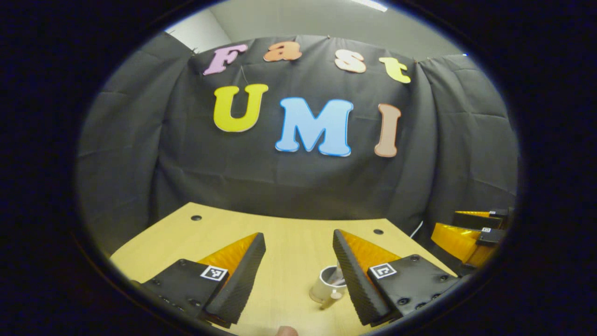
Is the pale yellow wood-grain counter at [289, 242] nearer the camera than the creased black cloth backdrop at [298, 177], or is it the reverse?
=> the pale yellow wood-grain counter
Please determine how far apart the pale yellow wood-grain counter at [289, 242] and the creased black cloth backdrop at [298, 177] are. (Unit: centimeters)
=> 33.7 centimeters
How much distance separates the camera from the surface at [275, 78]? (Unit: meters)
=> 0.593 meters
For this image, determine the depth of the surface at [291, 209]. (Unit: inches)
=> 28.7 inches
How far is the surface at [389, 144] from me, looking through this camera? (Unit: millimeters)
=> 639 millimeters
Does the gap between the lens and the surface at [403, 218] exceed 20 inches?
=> yes
